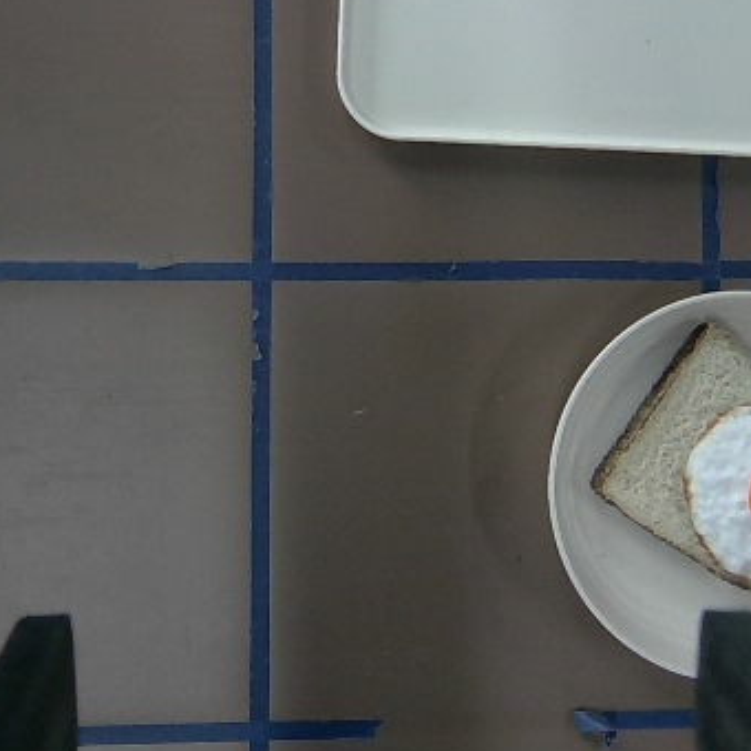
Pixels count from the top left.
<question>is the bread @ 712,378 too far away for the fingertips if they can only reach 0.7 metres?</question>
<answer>No.</answer>
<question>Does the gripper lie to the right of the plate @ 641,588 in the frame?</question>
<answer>No.</answer>
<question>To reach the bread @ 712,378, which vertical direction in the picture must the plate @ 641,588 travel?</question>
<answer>Up.</answer>
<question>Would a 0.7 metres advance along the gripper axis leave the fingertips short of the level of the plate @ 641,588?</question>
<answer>No.</answer>
